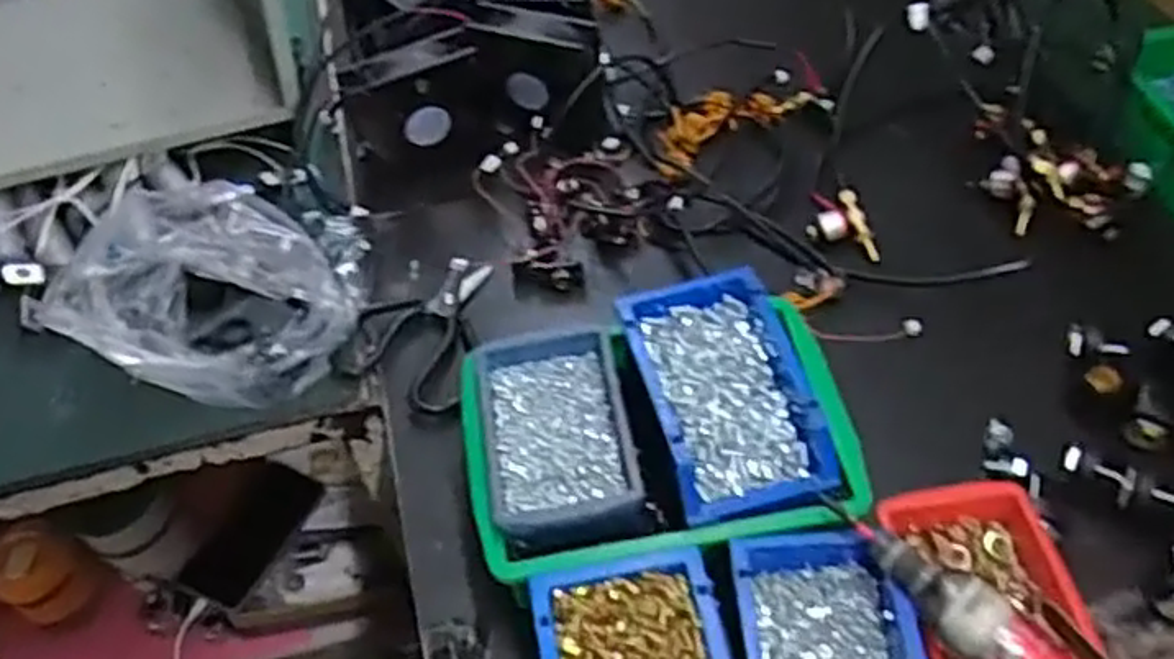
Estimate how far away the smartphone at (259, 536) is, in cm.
104.0
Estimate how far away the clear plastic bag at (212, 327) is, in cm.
78.2
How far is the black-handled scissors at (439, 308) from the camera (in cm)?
78.7
